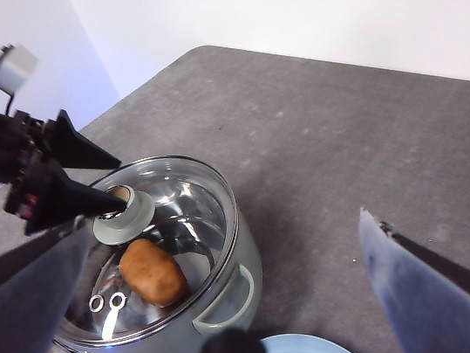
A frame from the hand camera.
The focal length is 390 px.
> Robot, is the potato at <152, 272> under 80 cm from your finger tips? Yes or no?
yes
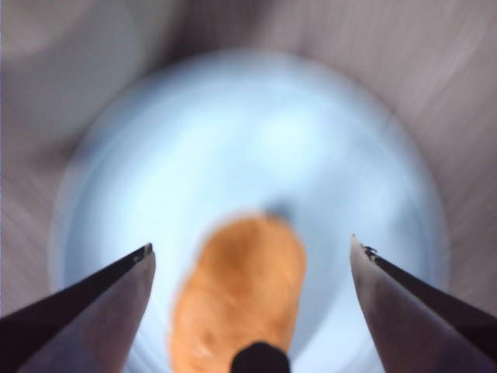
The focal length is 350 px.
> Robot, is the plate at <255, 148> under 20 cm from your finger tips? Yes or no?
yes
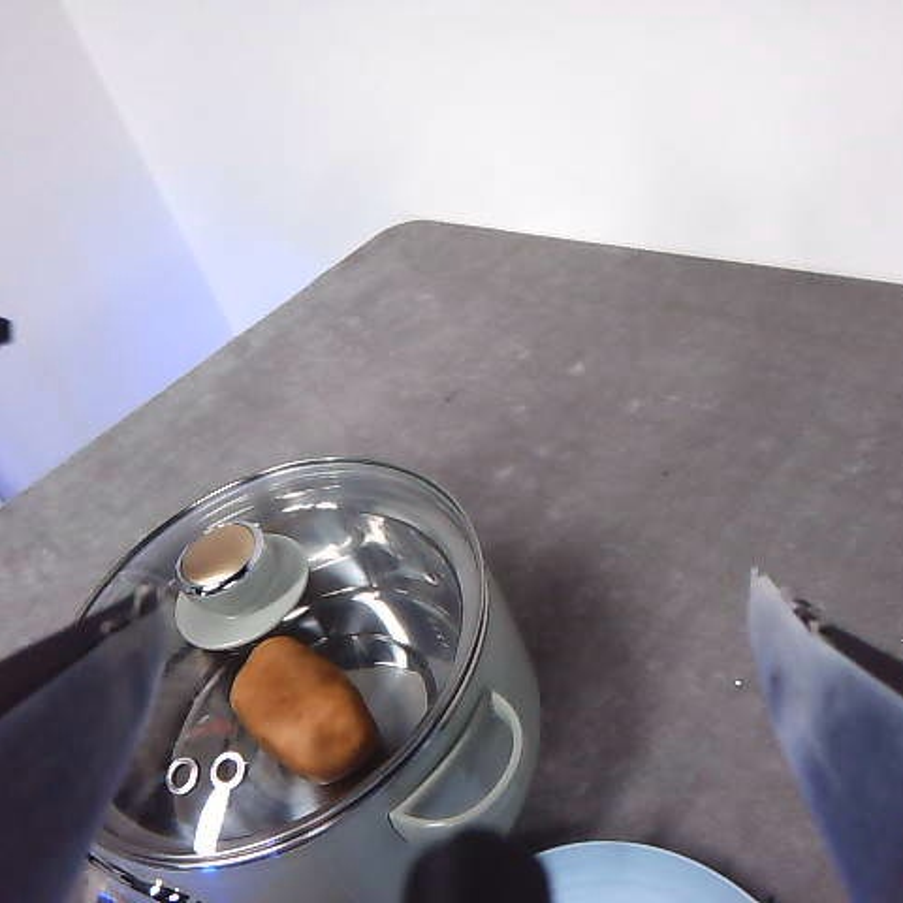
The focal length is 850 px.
> Robot, is the potato at <303, 708> under 60 cm from your finger tips? Yes or no?
yes
